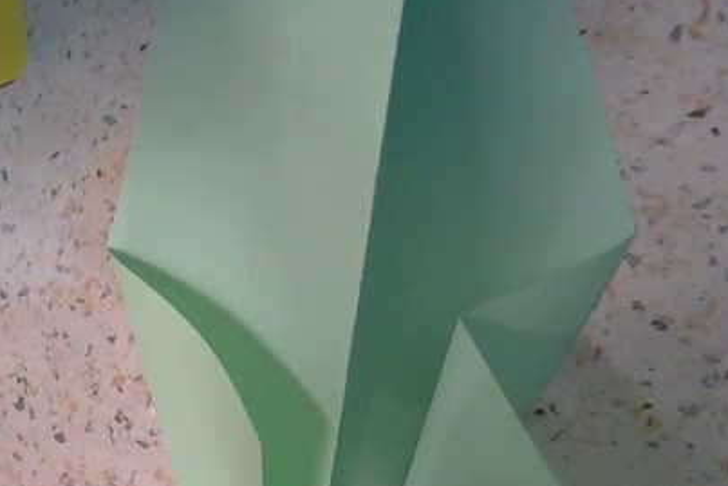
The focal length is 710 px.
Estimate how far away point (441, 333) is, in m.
0.14
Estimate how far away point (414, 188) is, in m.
0.14
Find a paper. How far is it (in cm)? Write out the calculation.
Pixel: (369, 239)
Endpoints: (145, 360), (629, 220)
Size in the image = √((629 − 145)² + (360 − 220)²) = 504 px
Real size ≈ 10.9 cm
Depth = focal length × real size ÷ size in the image = 710 × 10.9 ÷ 504 = 15.4 cm
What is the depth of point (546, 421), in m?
0.14
